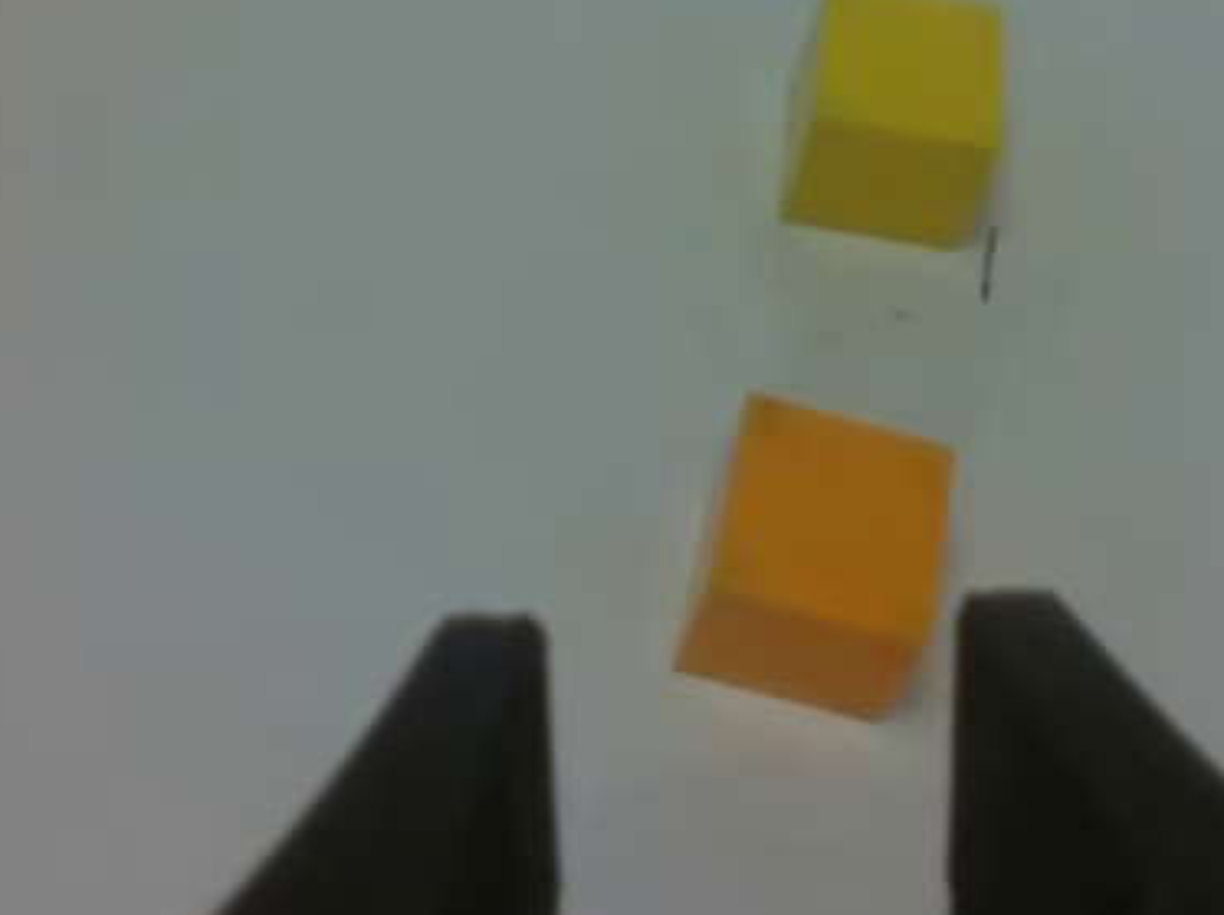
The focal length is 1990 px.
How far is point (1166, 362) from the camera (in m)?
0.441
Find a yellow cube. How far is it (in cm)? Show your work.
Location: (897, 103)
Endpoints: (796, 95), (1003, 133)
Size in pixels = √((1003 − 796)² + (133 − 95)²) = 210 px
True size ≈ 4.4 cm
Distance = focal length × true size ÷ size in pixels = 1990 × 4.4 ÷ 210 = 41.7 cm
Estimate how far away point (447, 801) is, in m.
0.093
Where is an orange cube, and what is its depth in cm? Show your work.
Location: (825, 546)
Endpoints: (790, 698), (864, 423)
Size in pixels = √((864 − 790)² + (698 − 423)²) = 285 px
True size ≈ 5.4 cm
Distance = focal length × true size ÷ size in pixels = 1990 × 5.4 ÷ 285 = 37.7 cm
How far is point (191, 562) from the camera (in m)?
0.373
